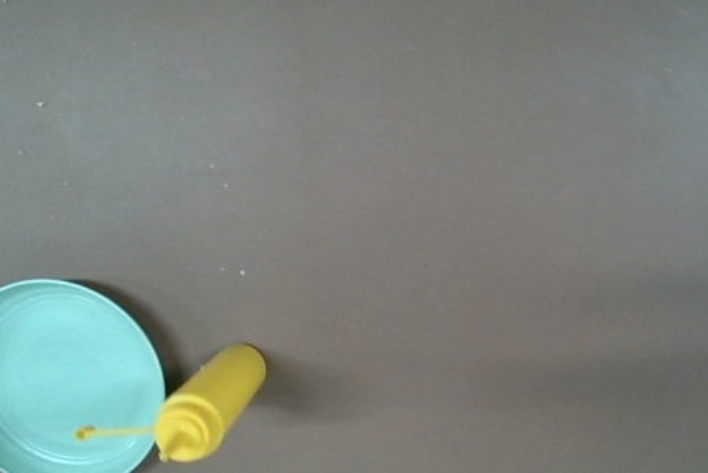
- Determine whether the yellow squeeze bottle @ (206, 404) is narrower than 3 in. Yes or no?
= yes
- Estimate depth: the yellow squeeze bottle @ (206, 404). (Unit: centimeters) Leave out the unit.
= 42.1
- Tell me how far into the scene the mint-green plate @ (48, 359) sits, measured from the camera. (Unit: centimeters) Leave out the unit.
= 55.6
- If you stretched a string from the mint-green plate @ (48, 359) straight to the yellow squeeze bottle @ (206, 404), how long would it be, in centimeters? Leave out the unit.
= 23.3
